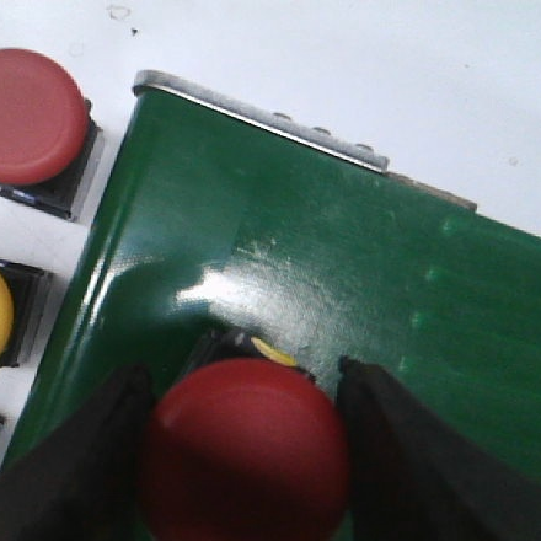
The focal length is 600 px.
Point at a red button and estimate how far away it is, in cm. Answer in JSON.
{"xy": [244, 481], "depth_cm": 10.6}
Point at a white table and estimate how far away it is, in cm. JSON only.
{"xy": [363, 60], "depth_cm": 26.2}
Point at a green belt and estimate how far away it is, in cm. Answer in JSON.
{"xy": [438, 355], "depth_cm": 18.7}
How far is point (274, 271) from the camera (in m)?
0.182
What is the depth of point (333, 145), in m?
0.184
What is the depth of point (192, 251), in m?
0.179
